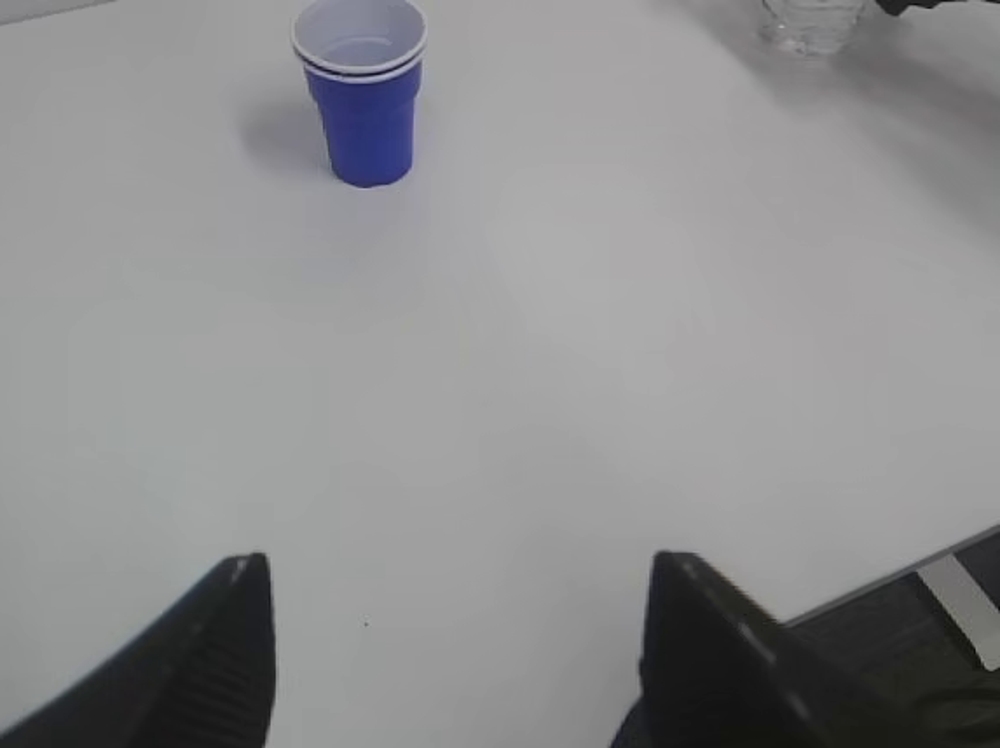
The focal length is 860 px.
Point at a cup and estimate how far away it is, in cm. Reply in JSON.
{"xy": [360, 98], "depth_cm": 44.7}
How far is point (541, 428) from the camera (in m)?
0.414
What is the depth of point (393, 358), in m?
0.438
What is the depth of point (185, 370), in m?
0.432
